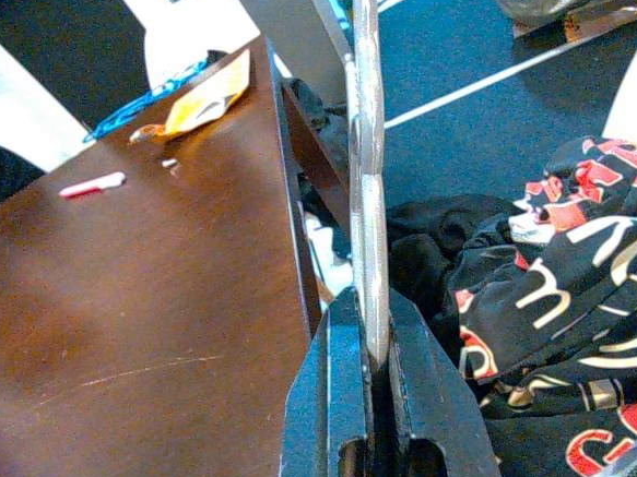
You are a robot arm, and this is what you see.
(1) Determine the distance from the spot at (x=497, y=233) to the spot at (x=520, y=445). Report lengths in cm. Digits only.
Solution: 18.9
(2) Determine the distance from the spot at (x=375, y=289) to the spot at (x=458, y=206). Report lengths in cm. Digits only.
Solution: 47.6
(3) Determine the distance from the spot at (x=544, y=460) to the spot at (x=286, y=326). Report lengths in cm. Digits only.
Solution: 19.8
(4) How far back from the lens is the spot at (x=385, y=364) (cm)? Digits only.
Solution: 7.9
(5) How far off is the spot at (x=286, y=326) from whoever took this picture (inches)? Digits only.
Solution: 8.9
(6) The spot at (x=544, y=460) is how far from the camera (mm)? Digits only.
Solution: 282
